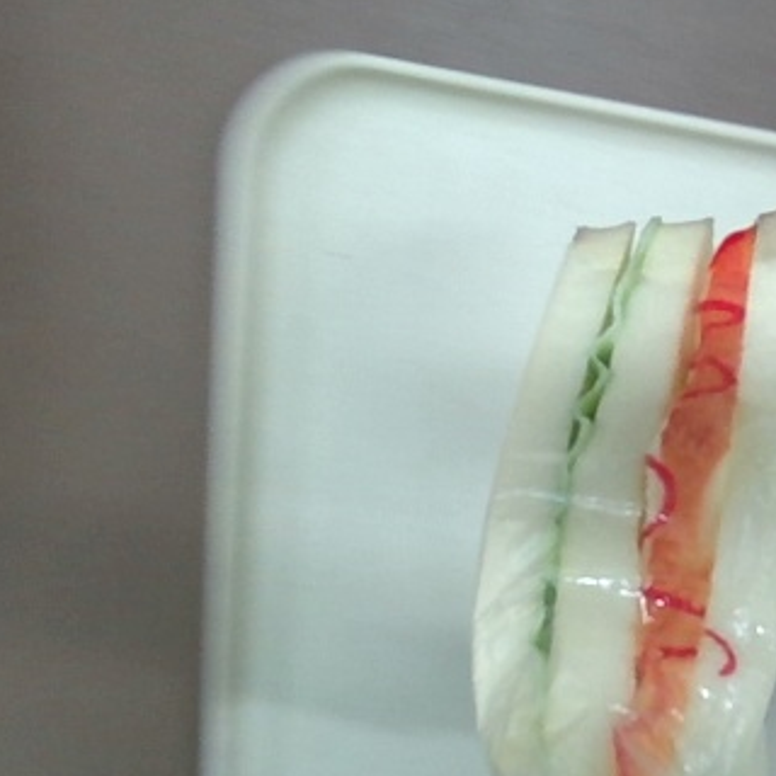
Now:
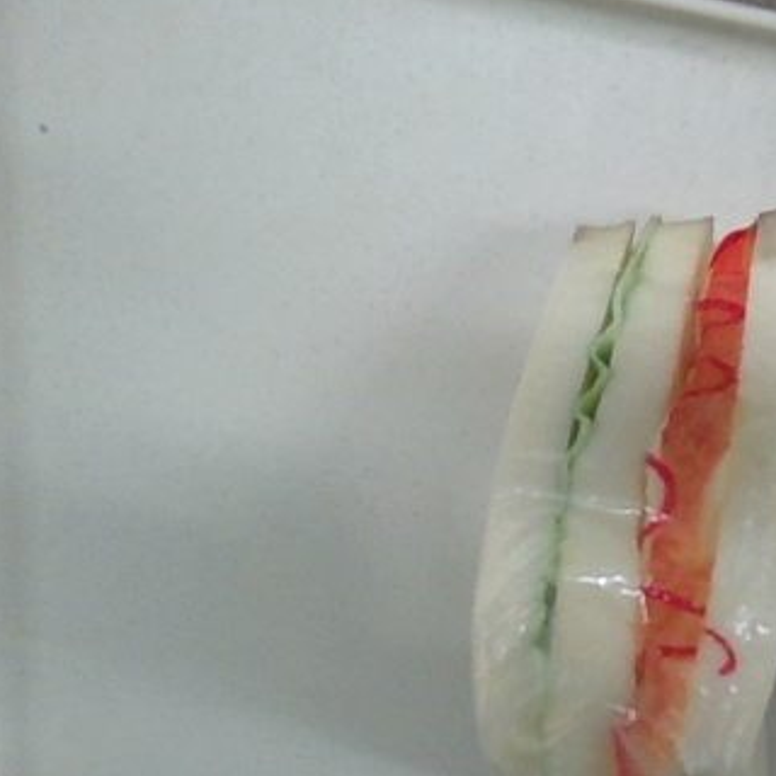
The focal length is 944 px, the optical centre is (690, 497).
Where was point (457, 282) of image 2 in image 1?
hidden
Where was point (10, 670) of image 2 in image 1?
[271, 697]
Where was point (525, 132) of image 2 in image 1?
hidden
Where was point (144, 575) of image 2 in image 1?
[394, 612]
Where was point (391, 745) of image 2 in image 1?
hidden
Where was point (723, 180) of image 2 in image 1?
out of view
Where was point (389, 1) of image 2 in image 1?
[628, 154]
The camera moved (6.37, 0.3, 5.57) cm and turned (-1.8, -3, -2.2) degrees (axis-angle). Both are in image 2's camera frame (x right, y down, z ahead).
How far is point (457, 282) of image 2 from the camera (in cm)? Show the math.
Match in image 1: hidden, so can't triangulate
Depth ≈ 21.3 cm
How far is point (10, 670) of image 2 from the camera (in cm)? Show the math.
Match in image 1: (271, 697)
Lens distortion: small
Without the rotation = (271, 697) rotated by (1.8, 3, 2.2) degrees = (325, 647)
Parallax in x = 325 - 10 = 315 px
Pixels from centre = 325 - 690 = -365 px
Depth = (focal length × move right - pixels from centre × move ahead) / parallax = (944 × 6.37 - (-365) × 5.57) / 315 = (6013.28 - (-2033.05)) / 315 = 8046.33 / 315 = 25.5 cm
